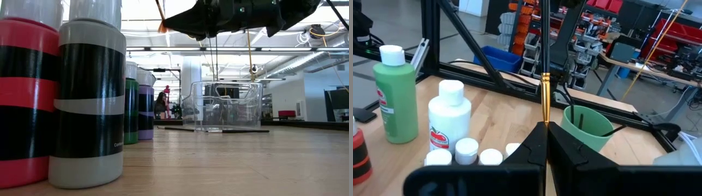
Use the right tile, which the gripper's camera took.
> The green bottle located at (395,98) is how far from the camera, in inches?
10.3 in
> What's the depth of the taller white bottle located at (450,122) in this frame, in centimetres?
20.7 cm
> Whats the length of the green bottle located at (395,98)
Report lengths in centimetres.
16.4 cm
